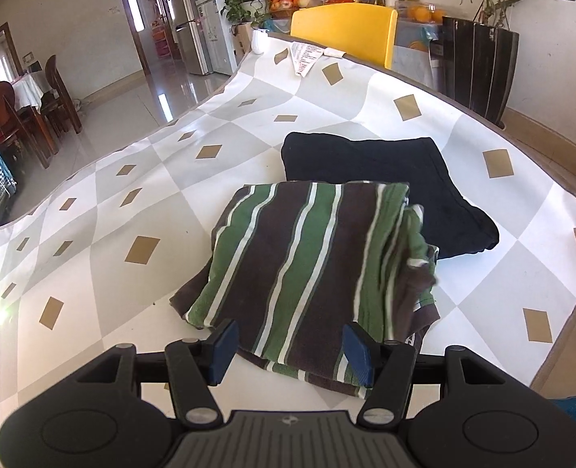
What's the straight distance from the yellow chair at pixel (343, 29) over to the printed paper at pixel (305, 57)? Use m. Just the number. 0.113
What distance separates the point at (402, 372) from the checked tablecloth at pixel (125, 202)? Use m. Just the number. 0.530
Estimate the camera's range to the point at (255, 133). Use m. Just the number. 0.556
When you look at this photo, can you tell me which of the two, the printed paper at pixel (305, 57) or the checked tablecloth at pixel (125, 202), is positioned farther away from the camera that took it? printed paper
Assess if the yellow chair at pixel (343, 29) is at a larger distance from the camera than the point at (186, 86). Yes or no? no
Distance of the point at (184, 14) relative to the point at (531, 215)? Use m. Just the number. 2.873
